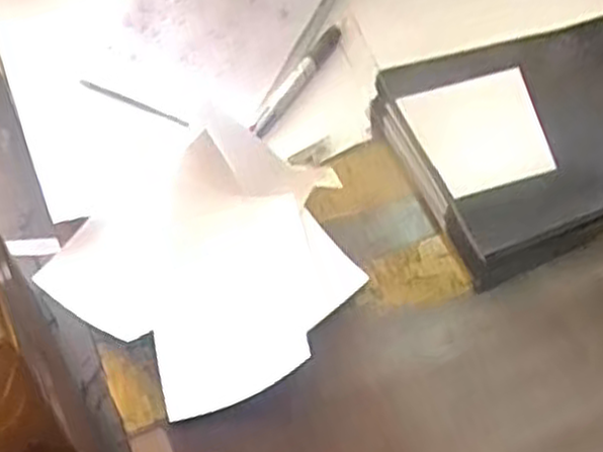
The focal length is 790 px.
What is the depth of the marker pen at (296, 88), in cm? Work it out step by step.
Edge pixels: (340, 29), (254, 133)
Physical size across the view ≈ 10.5 cm
Size in the image = √((340 − 254)² + (133 − 29)²) = 135 px
Distance from the camera = focal length × physical size ÷ size in the image = 790 × 10.5 ÷ 135 = 61.4 cm
